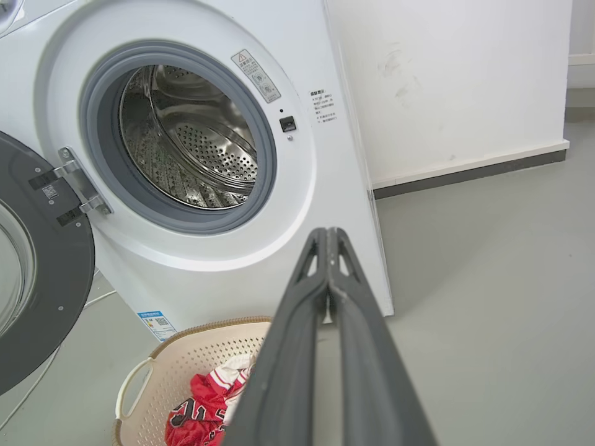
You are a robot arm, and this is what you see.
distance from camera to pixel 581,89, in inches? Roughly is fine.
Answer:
roughly 49 in
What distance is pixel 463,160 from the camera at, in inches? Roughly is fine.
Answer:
roughly 41 in
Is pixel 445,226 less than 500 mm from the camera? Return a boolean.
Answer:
false
